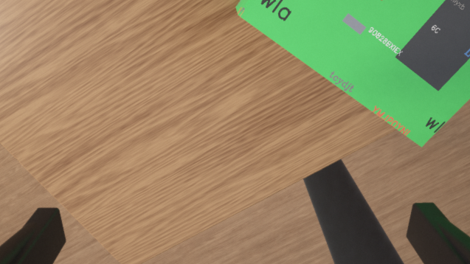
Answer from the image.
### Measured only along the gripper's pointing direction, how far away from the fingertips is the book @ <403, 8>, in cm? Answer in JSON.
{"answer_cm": 8.4}

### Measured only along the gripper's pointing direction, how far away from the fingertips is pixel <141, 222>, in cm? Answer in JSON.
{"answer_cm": 11.6}

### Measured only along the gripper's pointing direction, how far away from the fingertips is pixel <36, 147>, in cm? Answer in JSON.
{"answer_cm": 11.4}

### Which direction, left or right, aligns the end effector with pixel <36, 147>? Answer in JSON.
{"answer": "left"}

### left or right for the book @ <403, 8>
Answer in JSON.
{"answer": "right"}

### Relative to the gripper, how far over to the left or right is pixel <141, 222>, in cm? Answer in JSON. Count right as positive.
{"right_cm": -6.5}

